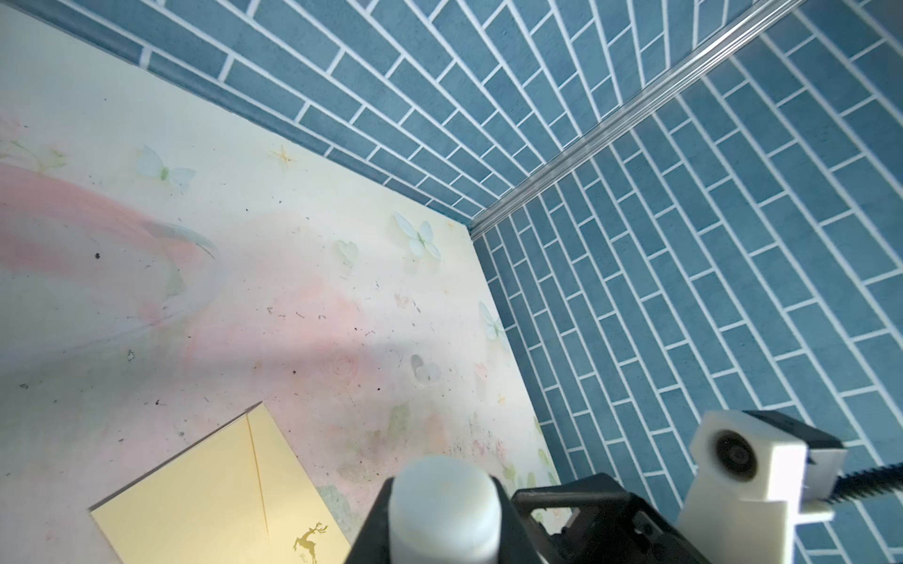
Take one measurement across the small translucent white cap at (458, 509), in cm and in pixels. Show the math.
Real size ≈ 2.3 cm
Edges: (388, 509), (501, 509)
Size in pixels = 501 - 388 = 113 px
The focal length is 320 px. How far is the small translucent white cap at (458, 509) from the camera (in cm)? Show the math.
Depth = focal length * real size / size in pixels = 320 * 2.3 / 113 = 6.5 cm
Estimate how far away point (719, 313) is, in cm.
53.3
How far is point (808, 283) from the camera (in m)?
0.474
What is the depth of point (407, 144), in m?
0.535
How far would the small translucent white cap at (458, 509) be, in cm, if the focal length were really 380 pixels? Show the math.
Depth = focal length * real size / size in pixels = 380 * 2.3 / 113 = 7.7 cm
